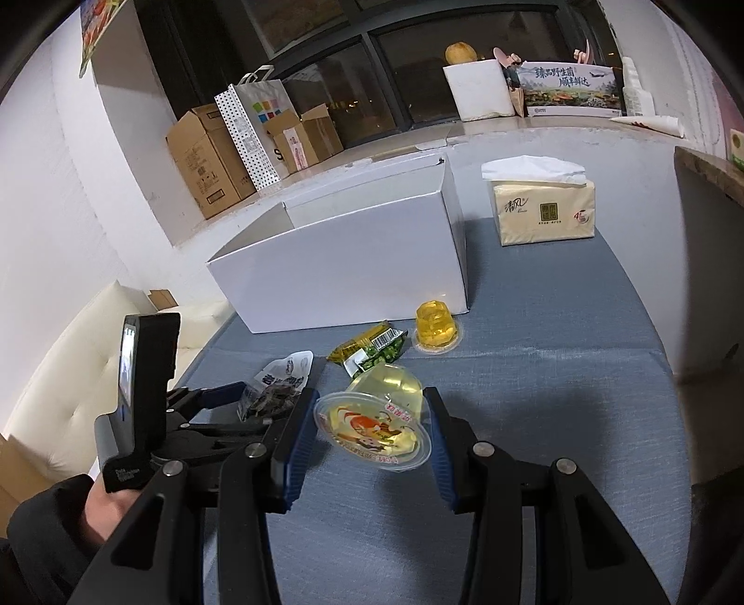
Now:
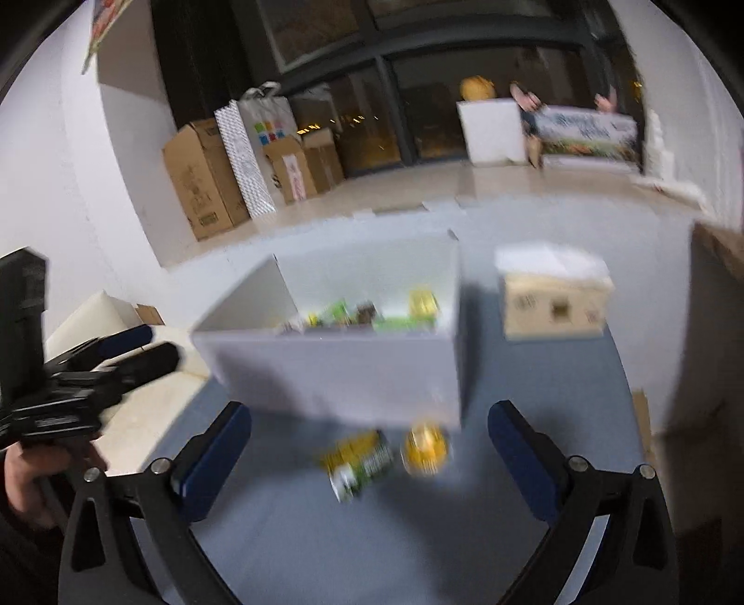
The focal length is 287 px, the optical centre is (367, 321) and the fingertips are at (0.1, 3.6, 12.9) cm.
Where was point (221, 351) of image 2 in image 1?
[235, 267]
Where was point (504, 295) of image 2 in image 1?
[495, 205]
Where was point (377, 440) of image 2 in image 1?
[387, 327]
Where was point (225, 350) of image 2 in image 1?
[239, 264]
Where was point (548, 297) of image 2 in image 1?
[535, 199]
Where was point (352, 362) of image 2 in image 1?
[355, 240]
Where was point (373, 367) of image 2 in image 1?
[375, 242]
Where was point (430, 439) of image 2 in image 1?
[436, 307]
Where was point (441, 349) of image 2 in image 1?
[432, 211]
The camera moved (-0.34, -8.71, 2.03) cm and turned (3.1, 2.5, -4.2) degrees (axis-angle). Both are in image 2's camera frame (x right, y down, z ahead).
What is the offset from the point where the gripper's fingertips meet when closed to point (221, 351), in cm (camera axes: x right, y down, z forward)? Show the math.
Match in image 1: (235, 267)
Lens distortion: too large to triangulate
Depth by eye: about 26.8 cm
Right of the camera: about -15.1 cm
Down from the camera: about 3.0 cm
Offset = (right, down, depth) - fingertips = (-15.1, 3.0, 26.8) - (0.1, 3.6, 12.9) = (-15.2, -0.6, 13.9) cm
Would the fingertips close on that exact spot? no
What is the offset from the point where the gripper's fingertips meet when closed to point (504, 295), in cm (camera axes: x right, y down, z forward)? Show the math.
Match in image 1: (495, 205)
Lens distortion: too large to triangulate
Depth by eye: about 29.7 cm
Right of the camera: about 15.5 cm
Down from the camera: about -3.0 cm
Offset = (right, down, depth) - fingertips = (15.5, -3.0, 29.7) - (0.1, 3.6, 12.9) = (15.4, -6.6, 16.8) cm
Would the fingertips close on that exact spot? no
